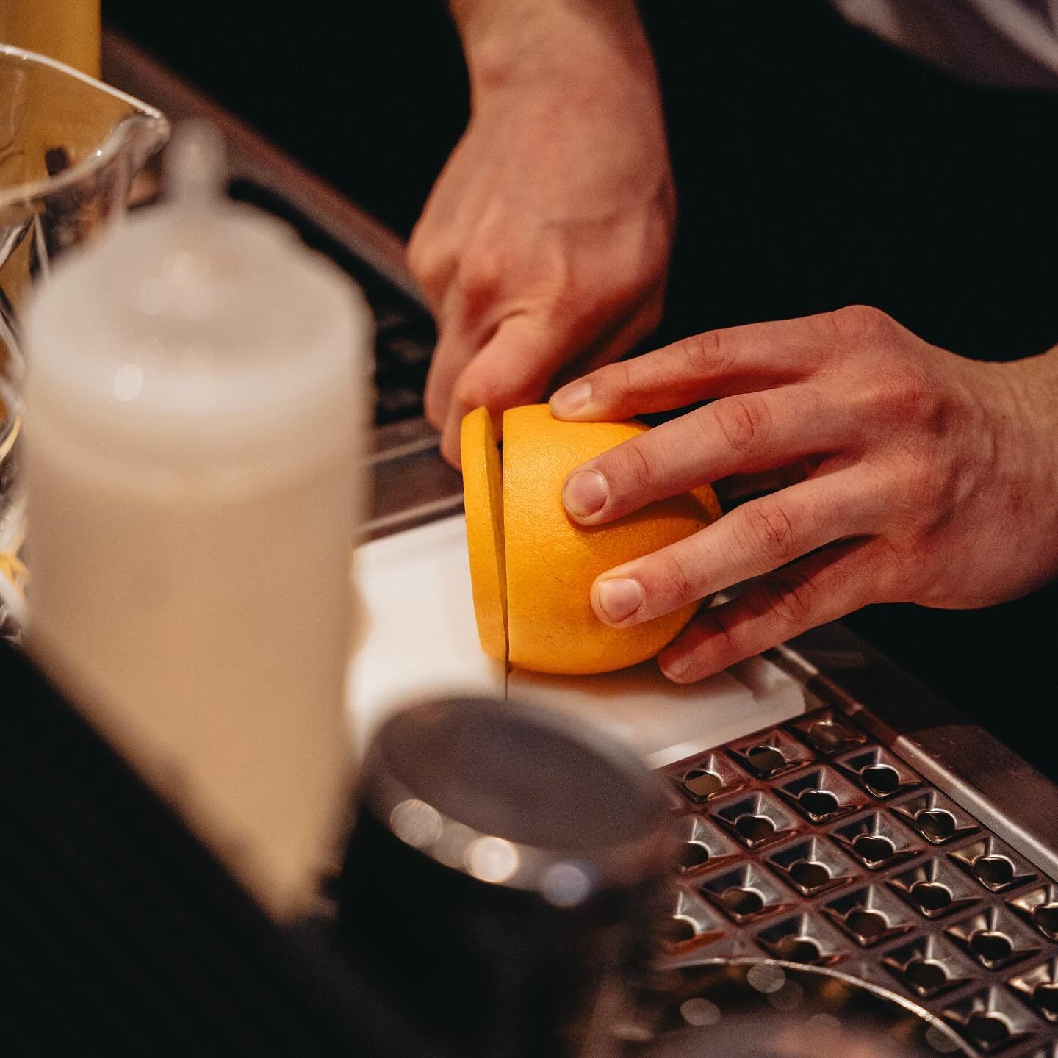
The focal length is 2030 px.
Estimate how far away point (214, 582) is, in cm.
41.4
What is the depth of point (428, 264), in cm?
78.3
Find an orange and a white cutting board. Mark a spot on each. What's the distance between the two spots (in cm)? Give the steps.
Orange: pixel (555, 546), depth ≈ 62.0 cm
White cutting board: pixel (456, 663), depth ≈ 65.2 cm
Difference in the image plane ≈ 4.9 cm
Depth difference = 65.2 − 62.0 = 3.2 cm
Distance = √(difference in the image plane² + depth difference²) = √(4.9² + 3.2²) = 5.9 cm
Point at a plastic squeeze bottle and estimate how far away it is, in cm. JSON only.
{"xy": [204, 512], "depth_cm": 40.4}
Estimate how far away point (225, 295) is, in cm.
40.2
